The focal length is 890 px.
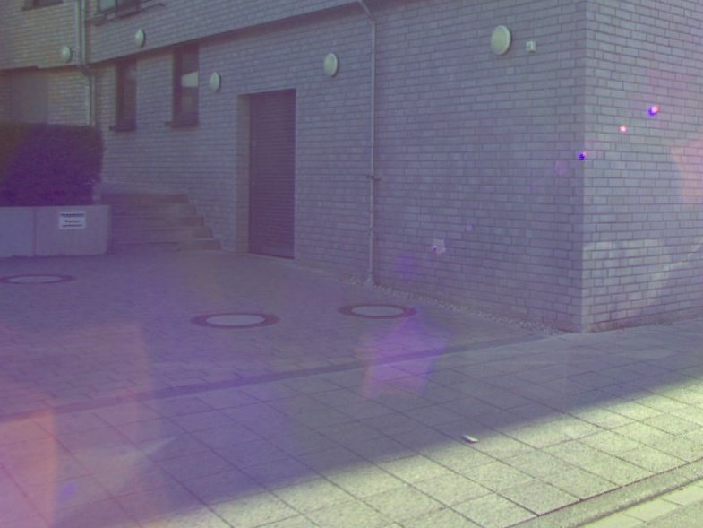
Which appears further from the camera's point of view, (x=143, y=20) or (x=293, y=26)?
(x=143, y=20)

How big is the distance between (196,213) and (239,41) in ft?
8.86

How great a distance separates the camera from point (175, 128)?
48.1ft

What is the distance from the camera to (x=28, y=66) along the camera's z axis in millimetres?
18707

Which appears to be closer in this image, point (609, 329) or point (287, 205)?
point (609, 329)

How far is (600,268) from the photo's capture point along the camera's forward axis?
25.9 feet

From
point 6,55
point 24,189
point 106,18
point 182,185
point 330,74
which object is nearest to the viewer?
point 330,74

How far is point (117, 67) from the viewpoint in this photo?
54.7 ft

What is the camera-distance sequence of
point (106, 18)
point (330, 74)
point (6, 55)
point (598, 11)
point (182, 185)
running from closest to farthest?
point (598, 11)
point (330, 74)
point (182, 185)
point (106, 18)
point (6, 55)

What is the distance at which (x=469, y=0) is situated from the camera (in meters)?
8.89

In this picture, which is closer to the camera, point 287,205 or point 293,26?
point 293,26

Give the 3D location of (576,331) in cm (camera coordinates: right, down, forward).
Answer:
(201, 58, 780)

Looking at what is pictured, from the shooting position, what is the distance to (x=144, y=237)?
13.3m

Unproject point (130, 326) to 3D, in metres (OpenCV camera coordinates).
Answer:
(-1.73, 0.47, 7.58)

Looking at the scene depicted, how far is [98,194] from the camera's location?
13710 millimetres

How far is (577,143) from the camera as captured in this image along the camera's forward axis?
7765 mm

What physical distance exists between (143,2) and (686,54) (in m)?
9.57

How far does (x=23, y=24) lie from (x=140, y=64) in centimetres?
418

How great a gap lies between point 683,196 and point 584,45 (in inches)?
80.8

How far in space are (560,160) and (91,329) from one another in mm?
4171

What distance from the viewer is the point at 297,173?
38.3 feet

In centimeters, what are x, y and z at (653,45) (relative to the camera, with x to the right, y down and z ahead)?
(291, -203, 817)

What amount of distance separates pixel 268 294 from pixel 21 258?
411 centimetres
